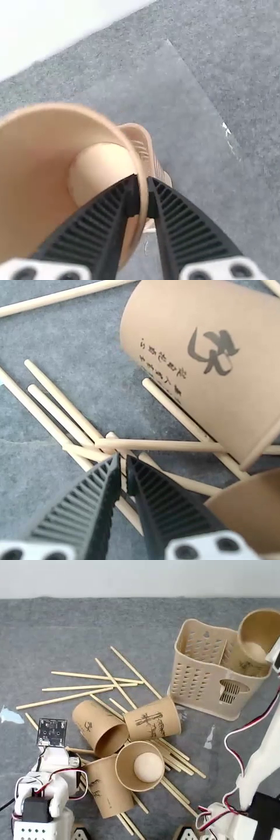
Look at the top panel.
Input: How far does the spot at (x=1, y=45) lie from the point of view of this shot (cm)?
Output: Close to 39.1 cm.
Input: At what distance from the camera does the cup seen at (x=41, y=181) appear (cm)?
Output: Maybe 17.5 cm.
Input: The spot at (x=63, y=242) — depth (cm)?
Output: Looks like 8.9 cm.
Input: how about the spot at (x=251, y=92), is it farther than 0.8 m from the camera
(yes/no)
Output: No.
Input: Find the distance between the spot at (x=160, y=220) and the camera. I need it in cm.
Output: 9.9 cm, roughly.
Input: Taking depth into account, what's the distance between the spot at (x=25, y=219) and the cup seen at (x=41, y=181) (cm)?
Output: approx 2.5 cm
